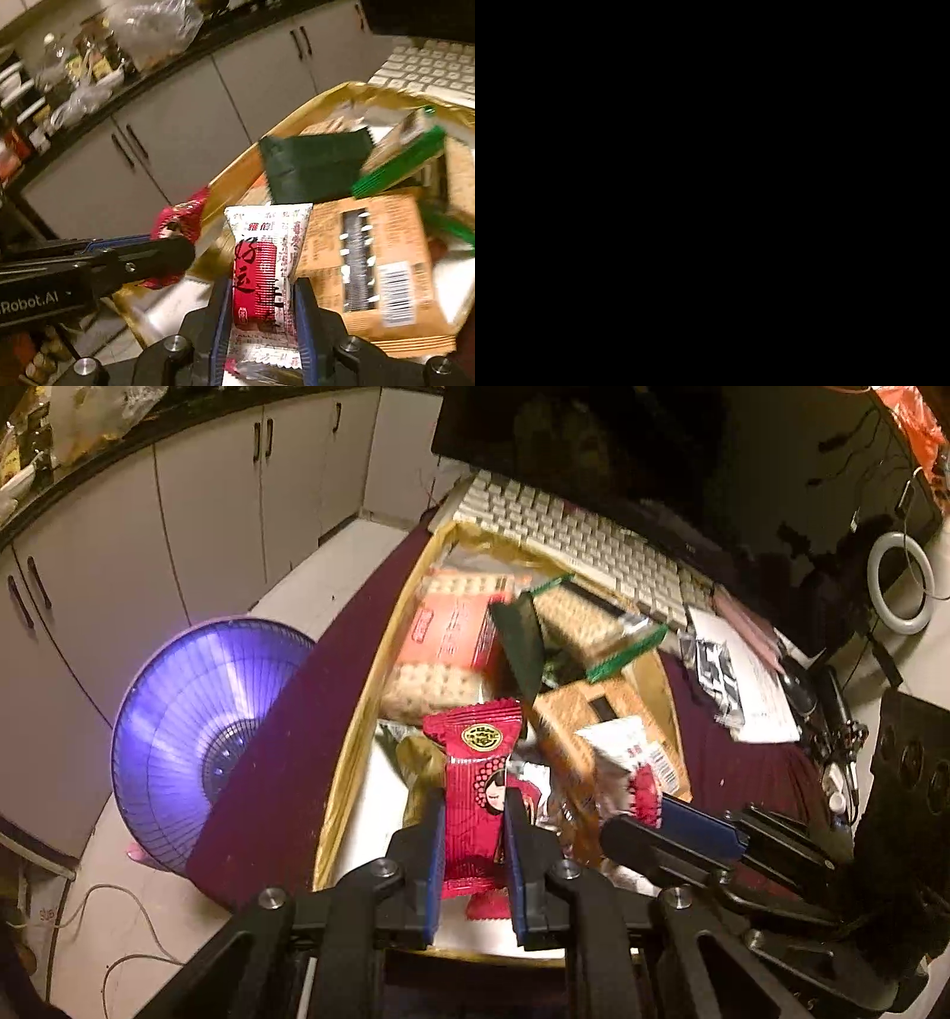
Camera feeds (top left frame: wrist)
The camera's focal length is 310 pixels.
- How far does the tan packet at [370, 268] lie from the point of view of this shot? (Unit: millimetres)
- 126 millimetres, roughly.
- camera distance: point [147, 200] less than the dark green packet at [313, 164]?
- no
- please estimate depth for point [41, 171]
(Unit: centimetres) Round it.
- 77 centimetres.
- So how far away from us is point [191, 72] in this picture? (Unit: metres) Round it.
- The depth is 0.91 metres.
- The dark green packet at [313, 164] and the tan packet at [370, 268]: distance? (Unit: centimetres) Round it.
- They're about 8 centimetres apart.
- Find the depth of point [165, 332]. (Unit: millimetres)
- Depth: 193 millimetres.
